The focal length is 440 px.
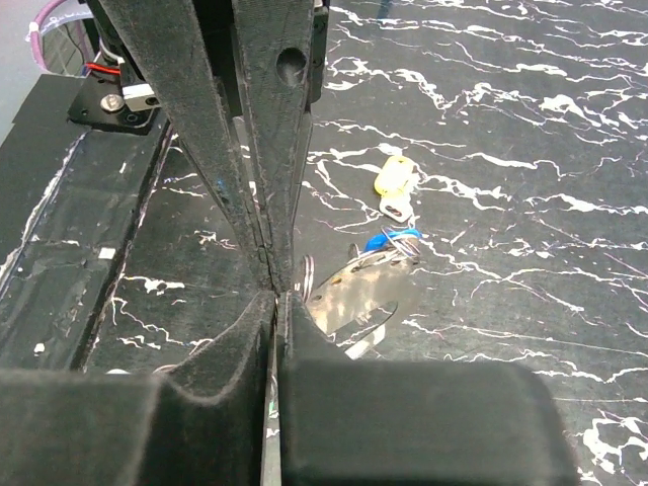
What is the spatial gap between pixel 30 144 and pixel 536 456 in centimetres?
41.0

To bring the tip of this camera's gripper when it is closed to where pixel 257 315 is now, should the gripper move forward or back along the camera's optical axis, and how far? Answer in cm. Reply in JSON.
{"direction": "back", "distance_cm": 3.2}

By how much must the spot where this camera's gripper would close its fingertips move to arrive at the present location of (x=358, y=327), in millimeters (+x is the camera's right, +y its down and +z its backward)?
(39, 37, -146)

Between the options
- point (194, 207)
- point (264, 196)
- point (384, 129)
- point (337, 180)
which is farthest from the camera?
point (384, 129)

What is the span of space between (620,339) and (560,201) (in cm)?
11.9

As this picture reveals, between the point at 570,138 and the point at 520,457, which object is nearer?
the point at 520,457

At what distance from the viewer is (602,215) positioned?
37.3 centimetres

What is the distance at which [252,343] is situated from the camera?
9.4cm

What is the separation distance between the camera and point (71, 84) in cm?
37.9

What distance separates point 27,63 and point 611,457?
55.0 cm

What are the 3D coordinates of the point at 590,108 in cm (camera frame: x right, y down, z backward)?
(26.1, -13.2, -44.5)

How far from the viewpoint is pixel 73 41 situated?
0.420 meters

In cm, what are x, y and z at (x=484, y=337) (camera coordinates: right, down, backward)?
(10.8, 6.4, -30.1)

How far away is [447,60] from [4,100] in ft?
1.376

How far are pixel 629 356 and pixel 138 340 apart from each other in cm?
32.7

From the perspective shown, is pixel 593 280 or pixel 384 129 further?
pixel 384 129

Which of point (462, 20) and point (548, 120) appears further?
point (462, 20)

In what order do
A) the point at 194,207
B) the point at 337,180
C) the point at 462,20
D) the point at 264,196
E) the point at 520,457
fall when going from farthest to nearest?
1. the point at 462,20
2. the point at 337,180
3. the point at 194,207
4. the point at 264,196
5. the point at 520,457

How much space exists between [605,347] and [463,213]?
0.135 meters

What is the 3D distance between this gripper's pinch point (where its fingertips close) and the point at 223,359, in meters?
0.064

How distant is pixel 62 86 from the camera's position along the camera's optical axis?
14.84 inches

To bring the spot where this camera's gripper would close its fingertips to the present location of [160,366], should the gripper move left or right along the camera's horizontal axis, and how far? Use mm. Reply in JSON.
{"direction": "left", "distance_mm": 85}

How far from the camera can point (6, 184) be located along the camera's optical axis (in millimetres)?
317

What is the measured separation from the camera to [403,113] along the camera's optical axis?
41.0cm

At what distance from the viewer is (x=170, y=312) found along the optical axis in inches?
11.13

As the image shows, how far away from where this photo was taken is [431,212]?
35.2cm

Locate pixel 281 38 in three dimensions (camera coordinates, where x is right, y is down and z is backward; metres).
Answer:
(-0.011, -0.052, -0.111)
